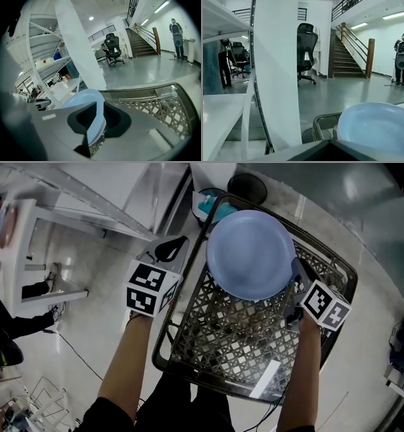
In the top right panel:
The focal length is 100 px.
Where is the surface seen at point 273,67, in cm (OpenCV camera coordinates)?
(-16.1, -6.8, 54.2)

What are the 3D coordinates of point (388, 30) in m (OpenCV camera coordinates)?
(2.897, -1.907, 2.606)

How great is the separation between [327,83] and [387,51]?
2854mm

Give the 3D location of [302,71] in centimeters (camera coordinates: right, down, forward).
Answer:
(-2.1, -18.2, 197.9)

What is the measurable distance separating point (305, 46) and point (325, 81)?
2.675 ft

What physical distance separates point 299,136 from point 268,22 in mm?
712

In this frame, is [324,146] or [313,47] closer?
[324,146]

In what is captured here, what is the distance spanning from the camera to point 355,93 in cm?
143.0

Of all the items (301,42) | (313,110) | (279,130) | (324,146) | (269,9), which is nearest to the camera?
(324,146)

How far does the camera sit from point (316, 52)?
2.70 metres

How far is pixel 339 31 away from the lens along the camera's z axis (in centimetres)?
429.0

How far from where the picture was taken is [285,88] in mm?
577

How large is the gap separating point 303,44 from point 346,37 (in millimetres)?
2784

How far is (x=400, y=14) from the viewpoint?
200.7cm

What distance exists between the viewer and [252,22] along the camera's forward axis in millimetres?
494

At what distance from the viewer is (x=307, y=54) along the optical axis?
185.2 cm

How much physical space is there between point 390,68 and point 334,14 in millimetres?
3571

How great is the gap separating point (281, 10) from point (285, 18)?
0.05 metres

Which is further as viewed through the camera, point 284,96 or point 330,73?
point 330,73

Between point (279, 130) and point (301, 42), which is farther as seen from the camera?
point (301, 42)

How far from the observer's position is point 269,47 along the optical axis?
1.691 feet

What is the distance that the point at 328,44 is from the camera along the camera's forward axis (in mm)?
2397

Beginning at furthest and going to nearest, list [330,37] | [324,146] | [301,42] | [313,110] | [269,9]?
[330,37]
[301,42]
[313,110]
[269,9]
[324,146]
